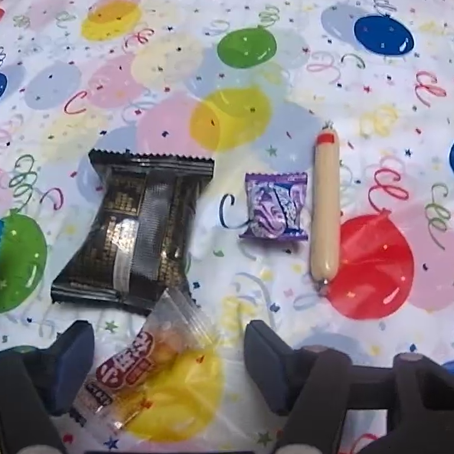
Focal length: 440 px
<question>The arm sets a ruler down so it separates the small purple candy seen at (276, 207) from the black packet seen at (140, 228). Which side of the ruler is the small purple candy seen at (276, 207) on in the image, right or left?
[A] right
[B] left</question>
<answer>A</answer>
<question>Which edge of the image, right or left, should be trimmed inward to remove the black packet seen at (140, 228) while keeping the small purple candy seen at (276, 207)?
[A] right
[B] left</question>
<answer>B</answer>
